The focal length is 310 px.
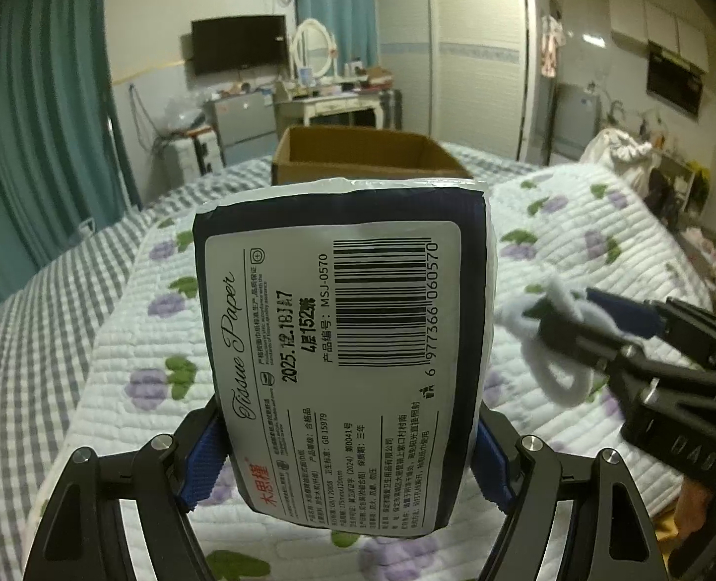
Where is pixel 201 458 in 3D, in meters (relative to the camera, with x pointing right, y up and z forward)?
(-0.042, -0.046, 0.066)

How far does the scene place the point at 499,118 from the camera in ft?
6.240

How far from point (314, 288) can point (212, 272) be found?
2.9cm

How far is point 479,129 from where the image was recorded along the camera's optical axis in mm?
2079

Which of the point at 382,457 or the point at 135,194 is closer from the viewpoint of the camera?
the point at 382,457

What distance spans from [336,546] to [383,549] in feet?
0.091

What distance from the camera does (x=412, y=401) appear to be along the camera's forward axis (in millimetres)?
71

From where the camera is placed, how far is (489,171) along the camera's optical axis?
0.546 meters

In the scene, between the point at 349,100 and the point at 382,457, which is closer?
the point at 382,457

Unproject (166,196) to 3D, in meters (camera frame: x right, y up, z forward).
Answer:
(-0.351, 0.178, 0.467)

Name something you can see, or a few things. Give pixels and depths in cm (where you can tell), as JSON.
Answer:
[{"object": "tissue paper pack", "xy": [343, 344], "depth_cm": 7.0}, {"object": "grey checked sheet", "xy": [16, 344]}]

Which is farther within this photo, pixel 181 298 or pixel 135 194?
pixel 135 194

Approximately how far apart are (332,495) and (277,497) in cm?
2.1

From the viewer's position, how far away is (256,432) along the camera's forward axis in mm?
78

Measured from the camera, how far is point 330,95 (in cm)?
190.2

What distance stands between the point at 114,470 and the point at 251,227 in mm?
77

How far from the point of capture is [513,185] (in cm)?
47.8

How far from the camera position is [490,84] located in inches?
69.90
